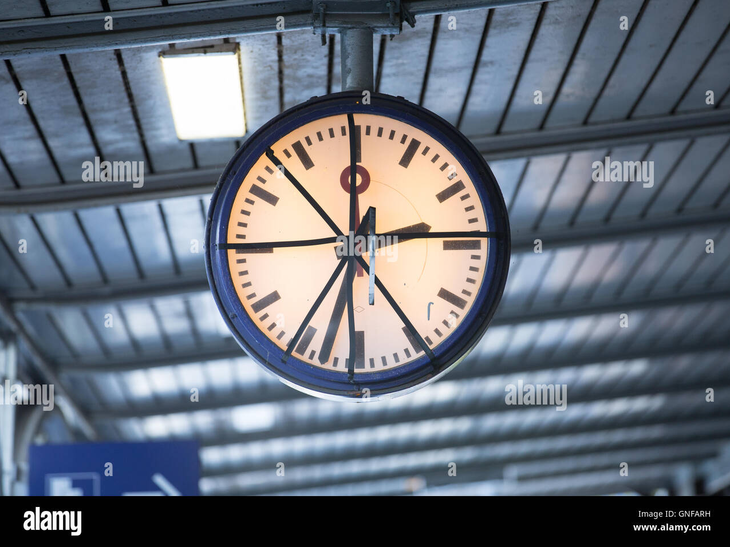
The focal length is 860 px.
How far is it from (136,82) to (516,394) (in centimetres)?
1117

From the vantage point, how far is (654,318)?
43.8ft

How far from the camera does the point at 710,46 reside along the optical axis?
6.86m

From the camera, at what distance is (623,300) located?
39.8 feet

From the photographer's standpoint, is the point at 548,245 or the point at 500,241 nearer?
the point at 500,241

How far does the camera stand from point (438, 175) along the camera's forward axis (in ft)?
12.0

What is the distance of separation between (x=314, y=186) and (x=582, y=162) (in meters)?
5.32

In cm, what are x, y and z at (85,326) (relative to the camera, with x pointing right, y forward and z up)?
(-329, 1018, -63)

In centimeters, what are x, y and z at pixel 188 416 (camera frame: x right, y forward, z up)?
(-280, 1366, -227)

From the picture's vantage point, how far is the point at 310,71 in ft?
21.3

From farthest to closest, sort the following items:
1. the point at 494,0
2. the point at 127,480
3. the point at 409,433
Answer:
the point at 409,433, the point at 127,480, the point at 494,0

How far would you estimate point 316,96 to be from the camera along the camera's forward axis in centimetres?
364

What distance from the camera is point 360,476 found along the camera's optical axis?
66.0 ft

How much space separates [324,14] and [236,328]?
1736 millimetres

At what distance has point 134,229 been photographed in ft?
27.1

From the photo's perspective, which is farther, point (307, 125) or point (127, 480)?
point (127, 480)

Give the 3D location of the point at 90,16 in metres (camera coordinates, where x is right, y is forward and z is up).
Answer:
(-1.60, 5.06, 1.50)

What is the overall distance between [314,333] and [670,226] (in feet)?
24.1

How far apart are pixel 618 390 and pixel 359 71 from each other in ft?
46.4

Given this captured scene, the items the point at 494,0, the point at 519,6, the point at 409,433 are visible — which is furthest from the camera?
the point at 409,433

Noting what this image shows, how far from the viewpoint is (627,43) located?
6.64m

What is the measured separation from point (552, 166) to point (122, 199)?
13.3ft

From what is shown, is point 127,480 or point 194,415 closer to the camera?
point 127,480
